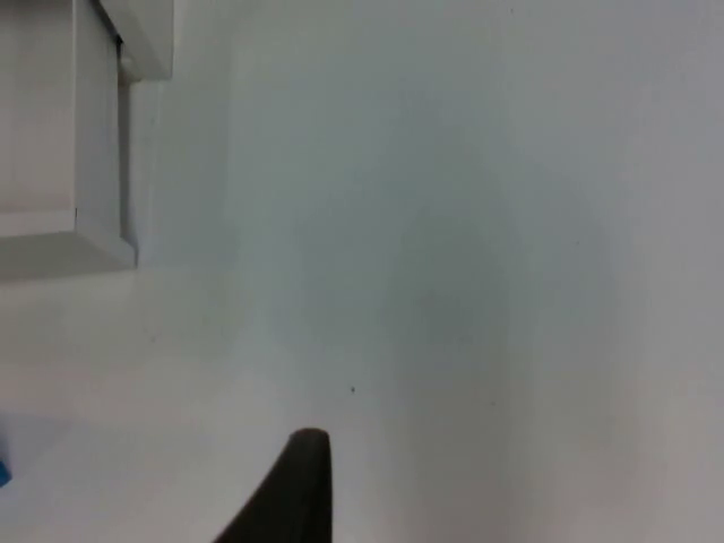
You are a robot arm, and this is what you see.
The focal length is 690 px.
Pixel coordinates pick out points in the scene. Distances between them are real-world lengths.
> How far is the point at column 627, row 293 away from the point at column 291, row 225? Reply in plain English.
The real-world distance between the point at column 627, row 293 and the point at column 291, row 225 is approximately 18.9cm.
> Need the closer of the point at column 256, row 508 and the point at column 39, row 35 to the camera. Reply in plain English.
Of the point at column 256, row 508 and the point at column 39, row 35, the camera is closer to the point at column 256, row 508.
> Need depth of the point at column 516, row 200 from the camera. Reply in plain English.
The estimated depth of the point at column 516, row 200 from the camera is 39.5cm.
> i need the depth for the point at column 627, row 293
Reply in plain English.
From the viewpoint of this photo, the point at column 627, row 293 is 37.6cm away.
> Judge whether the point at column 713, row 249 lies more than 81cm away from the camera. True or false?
False.
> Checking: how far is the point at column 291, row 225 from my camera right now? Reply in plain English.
The scene depth at the point at column 291, row 225 is 39.6cm.
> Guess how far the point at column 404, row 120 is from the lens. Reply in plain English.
The estimated depth of the point at column 404, row 120 from the camera is 41.4cm.
